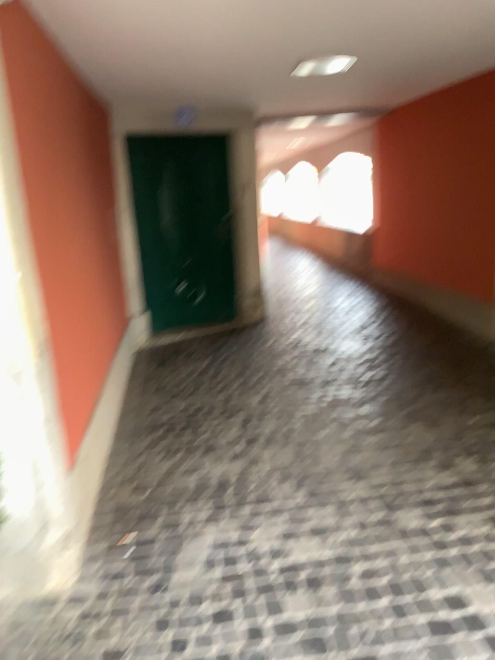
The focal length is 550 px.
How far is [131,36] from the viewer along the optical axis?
2.69 m

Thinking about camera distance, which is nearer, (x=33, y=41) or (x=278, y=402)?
(x=33, y=41)

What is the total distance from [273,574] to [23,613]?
909mm

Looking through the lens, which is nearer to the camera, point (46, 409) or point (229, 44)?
point (46, 409)

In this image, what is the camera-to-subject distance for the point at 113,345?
423 cm

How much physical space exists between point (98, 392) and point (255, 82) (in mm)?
2360

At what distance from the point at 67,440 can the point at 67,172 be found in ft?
4.53

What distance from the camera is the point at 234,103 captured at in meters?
4.48

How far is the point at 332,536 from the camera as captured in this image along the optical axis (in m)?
2.29

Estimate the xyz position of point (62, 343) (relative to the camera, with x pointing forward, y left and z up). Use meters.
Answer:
(2.37, 0.80, -0.06)

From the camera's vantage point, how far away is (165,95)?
3945 mm

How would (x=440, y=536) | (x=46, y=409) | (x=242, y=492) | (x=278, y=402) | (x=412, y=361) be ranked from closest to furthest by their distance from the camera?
(x=46, y=409) < (x=440, y=536) < (x=242, y=492) < (x=278, y=402) < (x=412, y=361)

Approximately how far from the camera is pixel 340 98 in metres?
4.73

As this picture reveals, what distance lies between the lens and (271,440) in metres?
3.14

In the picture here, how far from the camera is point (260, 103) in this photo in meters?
4.62

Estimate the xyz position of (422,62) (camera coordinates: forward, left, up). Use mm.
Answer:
(3631, -1146, 1751)

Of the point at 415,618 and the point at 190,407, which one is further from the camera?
the point at 190,407

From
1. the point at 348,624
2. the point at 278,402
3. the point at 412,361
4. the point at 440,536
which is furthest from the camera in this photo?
the point at 412,361

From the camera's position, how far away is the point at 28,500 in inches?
77.8

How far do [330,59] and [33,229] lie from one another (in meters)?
2.33

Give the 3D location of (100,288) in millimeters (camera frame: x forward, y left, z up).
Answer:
(3701, 992, 263)

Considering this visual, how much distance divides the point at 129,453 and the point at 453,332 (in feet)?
10.3

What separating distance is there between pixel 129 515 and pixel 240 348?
2.51 meters
